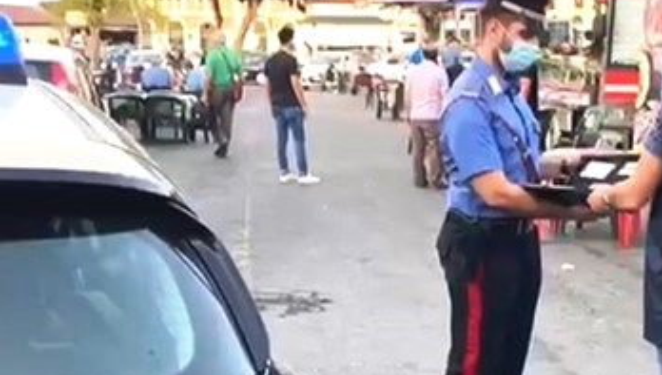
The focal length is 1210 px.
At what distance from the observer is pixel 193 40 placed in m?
69.0

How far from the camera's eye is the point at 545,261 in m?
8.52

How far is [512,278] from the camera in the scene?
394cm

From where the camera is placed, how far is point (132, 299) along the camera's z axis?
202 cm

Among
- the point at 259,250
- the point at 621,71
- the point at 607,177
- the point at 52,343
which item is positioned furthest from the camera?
the point at 621,71

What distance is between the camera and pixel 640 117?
11.0 meters

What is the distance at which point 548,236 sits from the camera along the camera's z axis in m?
9.52

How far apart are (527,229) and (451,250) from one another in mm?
261

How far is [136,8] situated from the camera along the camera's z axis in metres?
51.9

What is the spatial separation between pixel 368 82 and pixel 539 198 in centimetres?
3016

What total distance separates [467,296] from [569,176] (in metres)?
0.54

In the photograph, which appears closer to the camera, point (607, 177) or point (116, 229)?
point (116, 229)

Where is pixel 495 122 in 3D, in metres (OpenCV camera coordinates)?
(0.53, -0.21, 3.86)

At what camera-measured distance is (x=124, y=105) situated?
18273mm

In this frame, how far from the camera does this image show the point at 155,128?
18.5 metres

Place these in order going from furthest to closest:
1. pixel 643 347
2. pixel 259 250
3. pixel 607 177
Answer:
pixel 259 250, pixel 643 347, pixel 607 177

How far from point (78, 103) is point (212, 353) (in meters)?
1.26

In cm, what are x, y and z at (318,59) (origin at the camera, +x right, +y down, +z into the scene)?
(-50, -514, 4862)

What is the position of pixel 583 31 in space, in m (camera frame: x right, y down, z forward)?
(4.15, -2.57, 19.77)

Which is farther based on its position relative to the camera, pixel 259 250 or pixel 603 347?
pixel 259 250

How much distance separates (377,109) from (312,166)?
11646 millimetres

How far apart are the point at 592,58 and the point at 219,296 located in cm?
1339

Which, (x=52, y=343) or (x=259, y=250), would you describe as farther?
(x=259, y=250)
